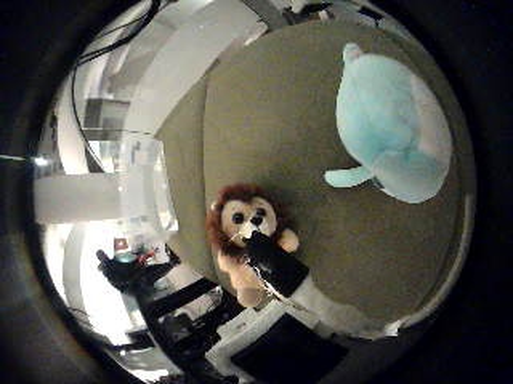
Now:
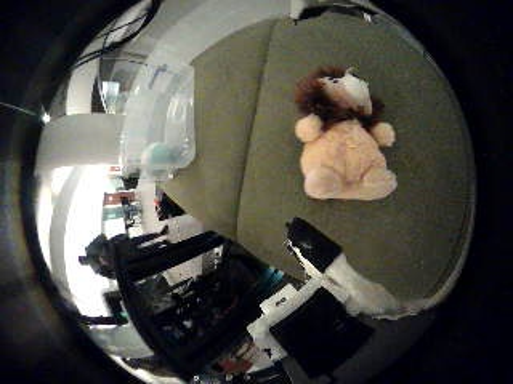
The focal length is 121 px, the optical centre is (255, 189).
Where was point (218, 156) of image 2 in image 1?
[192, 227]
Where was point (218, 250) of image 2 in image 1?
[219, 289]
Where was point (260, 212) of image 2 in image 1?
hidden
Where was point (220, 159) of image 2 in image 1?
[193, 230]
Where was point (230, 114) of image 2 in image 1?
[190, 196]
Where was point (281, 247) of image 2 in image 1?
hidden
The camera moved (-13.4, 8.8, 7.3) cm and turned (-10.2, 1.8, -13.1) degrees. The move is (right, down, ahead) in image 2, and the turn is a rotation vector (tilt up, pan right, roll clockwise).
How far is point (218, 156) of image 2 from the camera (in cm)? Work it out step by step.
In image 1: (192, 227)
Lens distortion: too large to triangulate
Estimated depth ≈ 26.5 cm
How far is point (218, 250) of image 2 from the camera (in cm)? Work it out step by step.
In image 1: (219, 289)
Lens distortion: too large to triangulate
Estimated depth ≈ 43.4 cm
